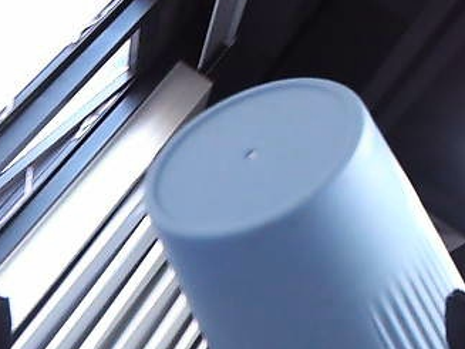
Prompt: What's the lateral misalignment of the pale cup @ (312, 297) relative to the jaws, in mm? Roughly is fine. Answer in JSON. Positive means right.
Response: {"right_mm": 21}

Prompt: Along the gripper's forward direction, how far do the fingertips have left to the pale cup @ (312, 297), in mm? Roughly is fine. Answer in JSON.
Response: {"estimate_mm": 31}

